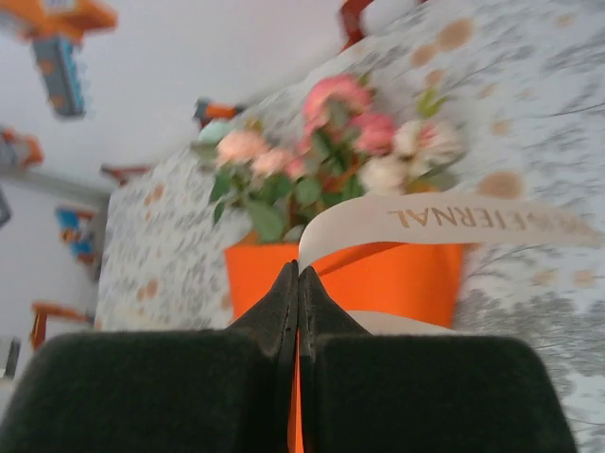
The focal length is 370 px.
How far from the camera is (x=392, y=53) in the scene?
1.584ft

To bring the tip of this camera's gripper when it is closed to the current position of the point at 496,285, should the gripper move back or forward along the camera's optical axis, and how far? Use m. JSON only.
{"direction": "forward", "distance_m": 0.195}

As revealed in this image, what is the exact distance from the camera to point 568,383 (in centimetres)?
29.5

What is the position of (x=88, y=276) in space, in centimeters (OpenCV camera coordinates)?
(-52.8, 12.7, 90.2)

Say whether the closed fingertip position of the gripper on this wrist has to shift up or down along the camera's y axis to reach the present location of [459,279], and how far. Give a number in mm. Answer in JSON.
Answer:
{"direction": "down", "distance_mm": 35}

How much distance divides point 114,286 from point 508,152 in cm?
78.2

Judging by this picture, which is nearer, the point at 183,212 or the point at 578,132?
the point at 578,132

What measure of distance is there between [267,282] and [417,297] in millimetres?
193

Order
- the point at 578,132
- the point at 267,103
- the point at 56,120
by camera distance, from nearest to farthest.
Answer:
the point at 578,132 < the point at 267,103 < the point at 56,120

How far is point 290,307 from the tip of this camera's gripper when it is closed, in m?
0.051

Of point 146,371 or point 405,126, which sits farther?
point 405,126

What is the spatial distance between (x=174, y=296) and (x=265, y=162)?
32.0cm

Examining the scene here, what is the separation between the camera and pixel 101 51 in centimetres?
54.0

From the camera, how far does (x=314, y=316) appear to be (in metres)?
0.090

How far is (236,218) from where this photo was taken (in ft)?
1.971

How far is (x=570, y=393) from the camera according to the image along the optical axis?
11.57 inches

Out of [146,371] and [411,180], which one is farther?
[411,180]

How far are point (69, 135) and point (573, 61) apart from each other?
2.673 ft

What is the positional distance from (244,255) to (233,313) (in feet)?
0.273

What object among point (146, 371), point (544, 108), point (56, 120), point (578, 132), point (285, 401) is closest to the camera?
point (146, 371)

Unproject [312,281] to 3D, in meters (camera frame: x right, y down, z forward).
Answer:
(0.003, 0.018, 0.121)

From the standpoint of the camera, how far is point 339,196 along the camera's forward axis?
1.480ft

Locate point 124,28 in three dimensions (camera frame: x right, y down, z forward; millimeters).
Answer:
(-248, -271, 507)

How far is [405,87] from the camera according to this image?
0.459 m

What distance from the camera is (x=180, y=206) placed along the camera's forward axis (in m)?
0.716

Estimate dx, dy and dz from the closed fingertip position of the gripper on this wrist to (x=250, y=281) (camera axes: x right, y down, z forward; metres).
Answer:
(-0.069, 0.054, 0.333)
